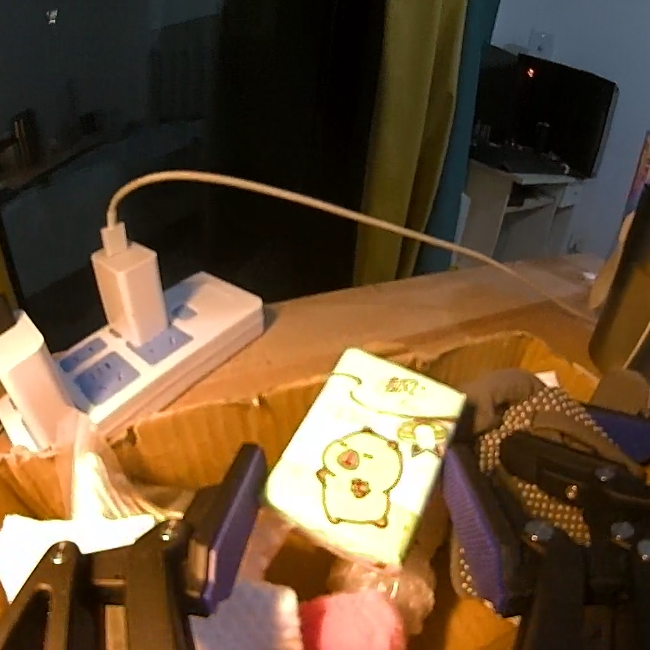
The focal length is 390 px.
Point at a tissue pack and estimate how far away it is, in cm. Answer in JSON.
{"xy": [354, 475], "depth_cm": 11.0}
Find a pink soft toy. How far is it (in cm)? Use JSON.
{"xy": [354, 640], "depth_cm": 8.9}
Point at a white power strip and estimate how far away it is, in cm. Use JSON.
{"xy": [116, 383], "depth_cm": 19.1}
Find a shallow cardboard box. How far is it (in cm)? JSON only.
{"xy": [184, 446], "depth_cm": 13.6}
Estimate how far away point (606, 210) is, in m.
1.494
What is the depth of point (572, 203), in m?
1.342
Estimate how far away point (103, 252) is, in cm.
19.4
